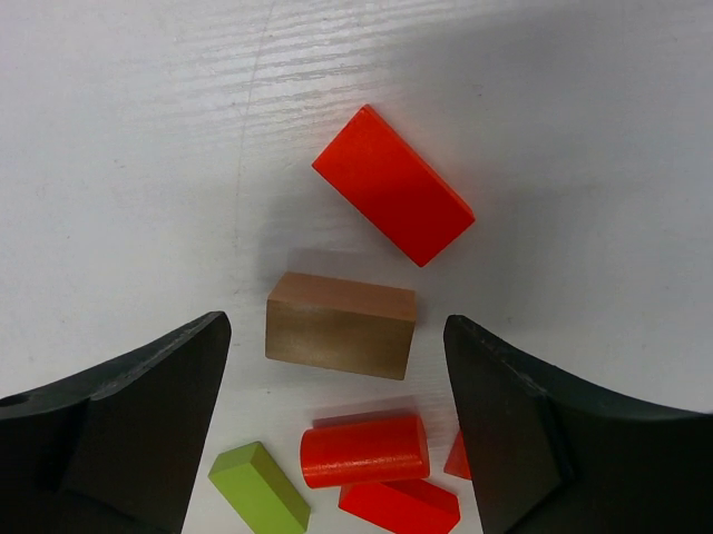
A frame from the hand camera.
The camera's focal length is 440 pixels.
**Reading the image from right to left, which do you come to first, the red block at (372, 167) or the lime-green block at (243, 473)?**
the red block

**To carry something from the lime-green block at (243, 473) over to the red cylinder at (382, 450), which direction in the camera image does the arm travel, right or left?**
right

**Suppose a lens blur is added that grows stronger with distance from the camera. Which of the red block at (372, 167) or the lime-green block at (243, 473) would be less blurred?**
the red block

